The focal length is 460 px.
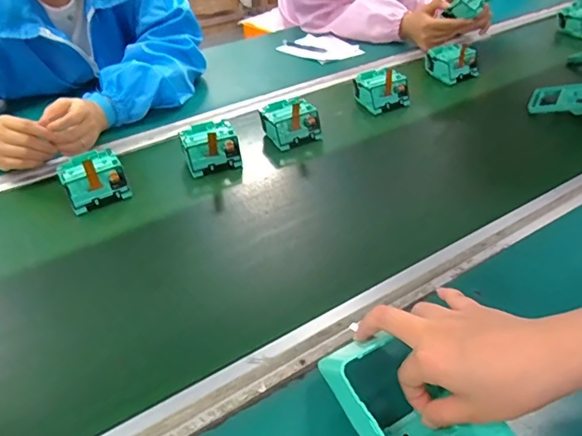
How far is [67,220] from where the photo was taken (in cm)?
56.3

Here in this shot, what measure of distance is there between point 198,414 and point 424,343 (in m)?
0.19

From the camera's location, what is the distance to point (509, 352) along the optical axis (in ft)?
0.93

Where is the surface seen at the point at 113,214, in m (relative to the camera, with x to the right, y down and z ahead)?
(-0.226, -0.005, 0.576)

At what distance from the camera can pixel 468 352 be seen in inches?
11.47

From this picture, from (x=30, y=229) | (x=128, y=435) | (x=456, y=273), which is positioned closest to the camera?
(x=128, y=435)

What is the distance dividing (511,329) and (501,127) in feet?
1.76

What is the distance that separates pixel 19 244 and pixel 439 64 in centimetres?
72.0

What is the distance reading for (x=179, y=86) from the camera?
777mm

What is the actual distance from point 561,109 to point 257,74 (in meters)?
0.57

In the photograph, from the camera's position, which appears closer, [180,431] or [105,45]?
[180,431]

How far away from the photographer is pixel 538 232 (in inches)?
19.77

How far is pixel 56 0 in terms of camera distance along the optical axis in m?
0.75

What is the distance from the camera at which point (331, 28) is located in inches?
39.81

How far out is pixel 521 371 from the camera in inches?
10.95

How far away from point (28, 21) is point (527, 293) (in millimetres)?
807

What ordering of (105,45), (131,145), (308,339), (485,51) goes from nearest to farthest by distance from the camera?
(308,339)
(131,145)
(105,45)
(485,51)

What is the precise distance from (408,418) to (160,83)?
2.013ft

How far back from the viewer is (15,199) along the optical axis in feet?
1.98

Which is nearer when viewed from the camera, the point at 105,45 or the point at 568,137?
the point at 568,137

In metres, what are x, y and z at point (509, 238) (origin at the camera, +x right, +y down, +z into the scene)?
(0.235, 0.022, 0.503)

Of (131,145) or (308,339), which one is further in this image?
(131,145)

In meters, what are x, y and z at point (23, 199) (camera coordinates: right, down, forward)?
(-0.356, -0.024, 0.599)
